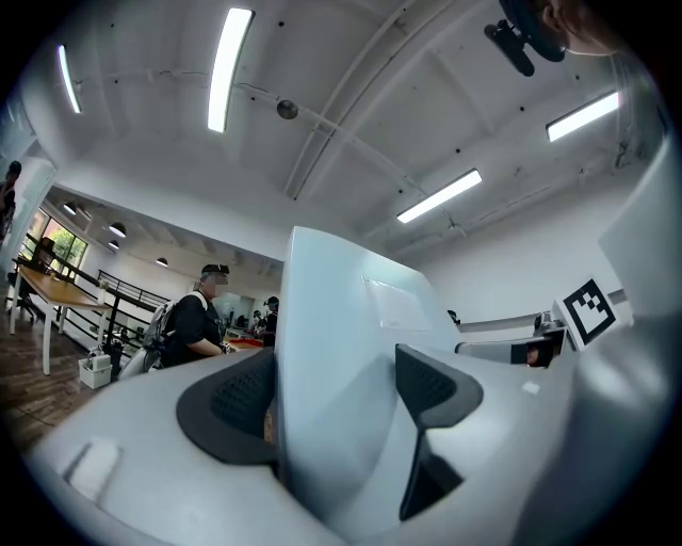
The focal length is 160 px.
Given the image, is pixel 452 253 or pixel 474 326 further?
pixel 452 253

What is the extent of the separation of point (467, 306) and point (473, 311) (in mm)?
157

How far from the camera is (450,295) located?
2.847 m

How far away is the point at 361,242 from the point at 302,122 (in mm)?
2590

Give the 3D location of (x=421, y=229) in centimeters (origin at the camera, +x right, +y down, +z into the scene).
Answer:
(190.4, -92.8, 333.5)

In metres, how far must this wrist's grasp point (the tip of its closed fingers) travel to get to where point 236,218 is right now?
2.861

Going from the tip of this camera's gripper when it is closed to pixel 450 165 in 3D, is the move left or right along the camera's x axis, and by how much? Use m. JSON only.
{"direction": "right", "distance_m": 1.732}

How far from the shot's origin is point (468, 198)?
2.343 metres

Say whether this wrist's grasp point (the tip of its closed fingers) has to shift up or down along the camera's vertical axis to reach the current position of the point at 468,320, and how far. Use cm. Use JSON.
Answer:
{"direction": "down", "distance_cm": 87.3}

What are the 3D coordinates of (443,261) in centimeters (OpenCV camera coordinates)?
(233.7, -19.8, 314.7)

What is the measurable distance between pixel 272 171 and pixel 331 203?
1.302m

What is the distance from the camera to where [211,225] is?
6.699 ft

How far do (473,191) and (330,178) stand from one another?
8.419 ft

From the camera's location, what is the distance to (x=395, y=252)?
3.888m

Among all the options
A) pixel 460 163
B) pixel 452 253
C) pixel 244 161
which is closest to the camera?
pixel 460 163

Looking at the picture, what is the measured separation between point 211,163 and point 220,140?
47.6 cm

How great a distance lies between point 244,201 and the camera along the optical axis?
7.891 feet

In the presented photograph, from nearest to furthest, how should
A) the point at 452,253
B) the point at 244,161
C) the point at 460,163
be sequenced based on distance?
the point at 460,163
the point at 244,161
the point at 452,253

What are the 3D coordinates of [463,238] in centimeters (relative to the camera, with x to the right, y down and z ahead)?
(270.4, -69.9, 291.0)

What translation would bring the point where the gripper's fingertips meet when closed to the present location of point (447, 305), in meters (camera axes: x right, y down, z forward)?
(2.203, 0.646, 2.727)

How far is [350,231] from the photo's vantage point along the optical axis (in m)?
3.521

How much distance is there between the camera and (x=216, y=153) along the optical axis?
2.106m

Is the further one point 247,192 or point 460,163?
point 247,192

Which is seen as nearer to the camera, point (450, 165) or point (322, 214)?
point (450, 165)

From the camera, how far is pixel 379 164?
2.082m

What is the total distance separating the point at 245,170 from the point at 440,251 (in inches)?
172.49

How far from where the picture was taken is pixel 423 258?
357.7 cm
